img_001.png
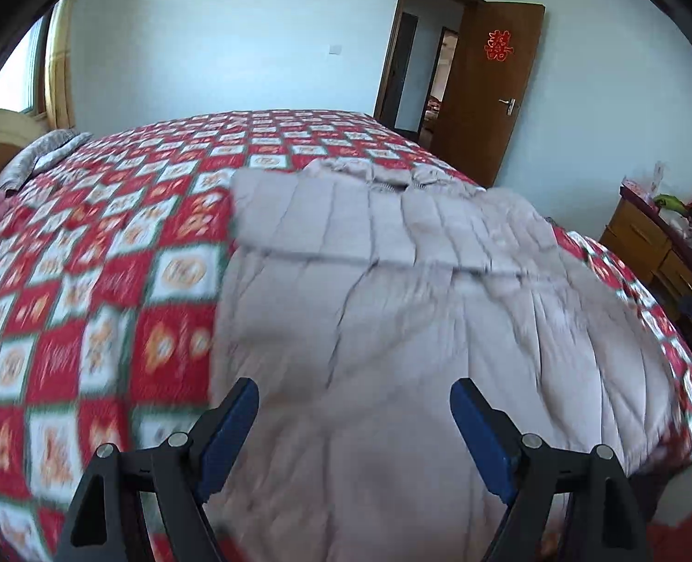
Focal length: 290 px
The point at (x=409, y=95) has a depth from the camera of 348.6 cm.
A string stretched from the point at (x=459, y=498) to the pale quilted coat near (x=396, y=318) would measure 14.0 cm.
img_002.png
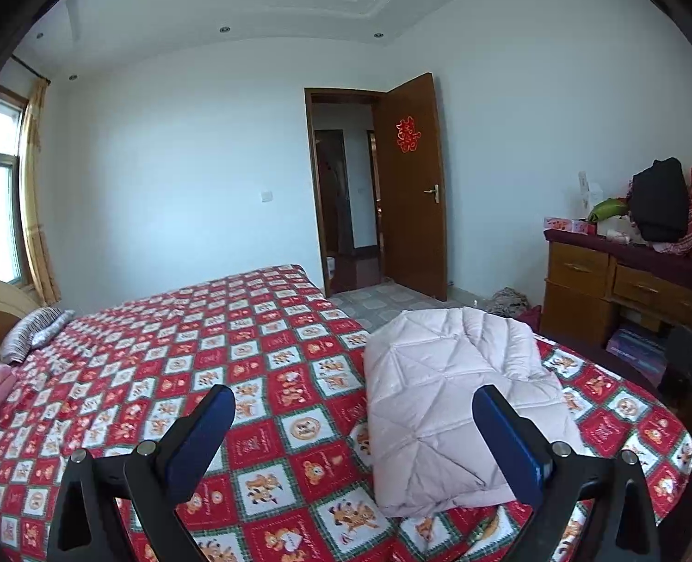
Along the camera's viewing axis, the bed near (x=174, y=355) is 62.3 cm out.
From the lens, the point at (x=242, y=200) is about 223.5 cm away.
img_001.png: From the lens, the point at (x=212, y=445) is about 6.5 cm away.
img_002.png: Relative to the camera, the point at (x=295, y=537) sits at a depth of 21.4 cm.
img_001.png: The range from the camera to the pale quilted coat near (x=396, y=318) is 21.7 cm.
